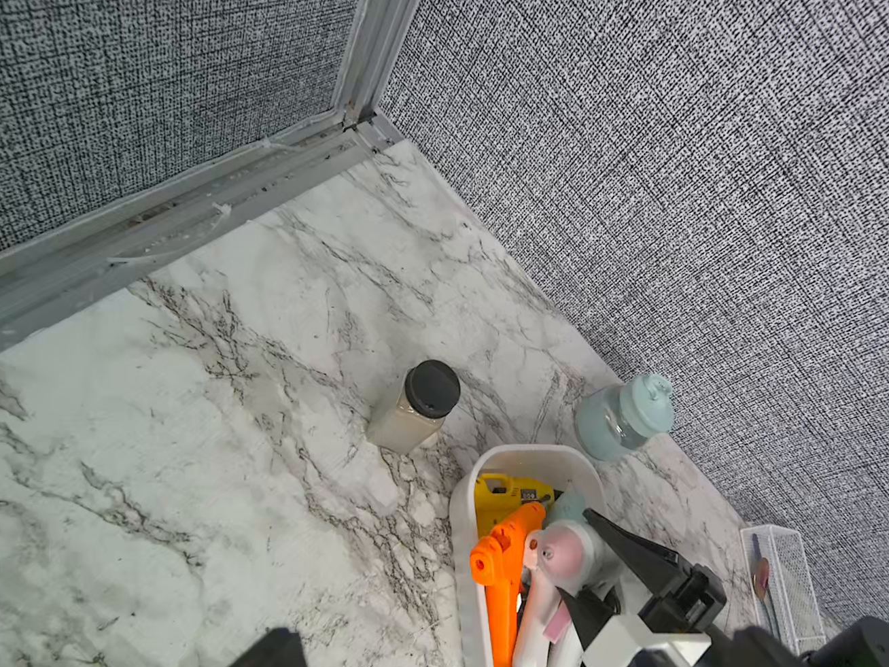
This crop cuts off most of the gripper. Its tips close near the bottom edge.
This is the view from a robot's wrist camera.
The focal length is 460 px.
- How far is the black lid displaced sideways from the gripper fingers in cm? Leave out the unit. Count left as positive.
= 7.1
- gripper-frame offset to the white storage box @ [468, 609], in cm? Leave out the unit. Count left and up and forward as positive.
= 3.3, -23.5, 19.9
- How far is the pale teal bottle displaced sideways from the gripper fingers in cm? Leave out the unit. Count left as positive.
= -12.6
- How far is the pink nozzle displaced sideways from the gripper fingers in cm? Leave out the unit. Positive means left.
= -3.9
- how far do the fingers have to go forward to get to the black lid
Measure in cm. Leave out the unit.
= 24.8
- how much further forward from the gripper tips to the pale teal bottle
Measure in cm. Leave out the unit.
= 38.5
